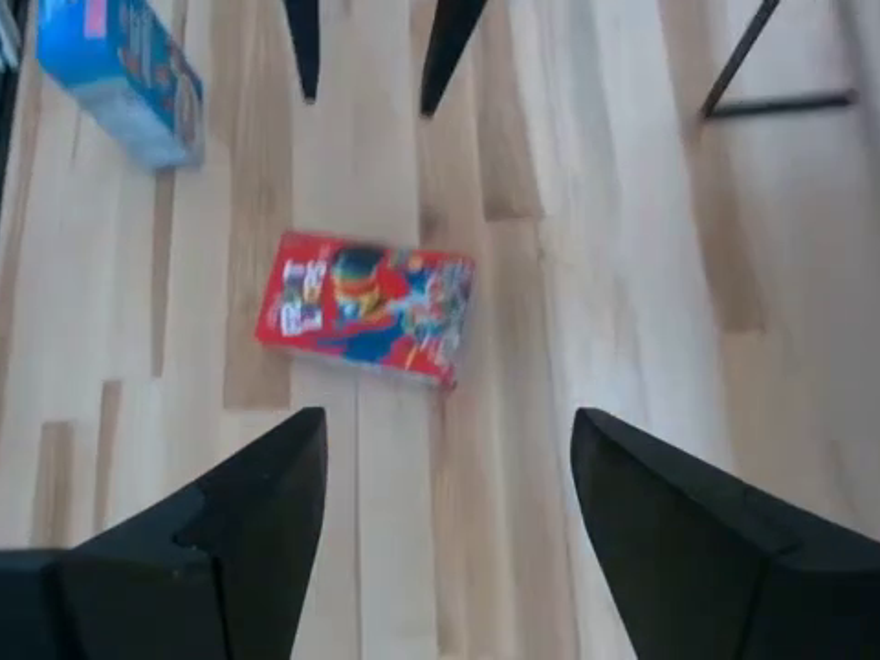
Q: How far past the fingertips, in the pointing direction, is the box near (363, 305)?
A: I'd say 23.5 cm.
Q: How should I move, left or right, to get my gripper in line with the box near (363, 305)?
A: Should be left.
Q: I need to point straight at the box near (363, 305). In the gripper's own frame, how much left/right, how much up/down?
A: Go 2.9 cm left and 4.9 cm down.
